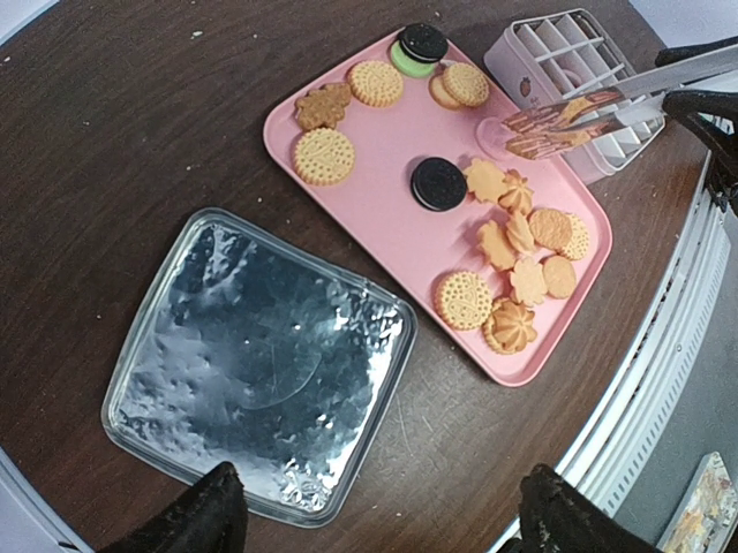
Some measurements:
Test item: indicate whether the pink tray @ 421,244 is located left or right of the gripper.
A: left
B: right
B: right

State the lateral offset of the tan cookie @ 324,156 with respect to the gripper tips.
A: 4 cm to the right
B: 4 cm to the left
B: 4 cm to the left

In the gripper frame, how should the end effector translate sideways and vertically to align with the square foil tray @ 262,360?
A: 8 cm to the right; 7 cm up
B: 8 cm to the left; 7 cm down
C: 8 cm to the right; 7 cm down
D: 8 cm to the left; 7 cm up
B: 8 cm to the left; 7 cm down

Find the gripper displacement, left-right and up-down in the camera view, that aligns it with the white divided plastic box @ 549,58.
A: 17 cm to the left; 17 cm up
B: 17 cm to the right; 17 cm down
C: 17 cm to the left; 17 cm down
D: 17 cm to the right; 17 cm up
D: 17 cm to the right; 17 cm up

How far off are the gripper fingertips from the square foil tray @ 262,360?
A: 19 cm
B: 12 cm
A: 19 cm

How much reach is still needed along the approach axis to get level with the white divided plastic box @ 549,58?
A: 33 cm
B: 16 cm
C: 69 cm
A: 33 cm

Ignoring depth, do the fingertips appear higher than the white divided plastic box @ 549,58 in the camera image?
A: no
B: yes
A: no

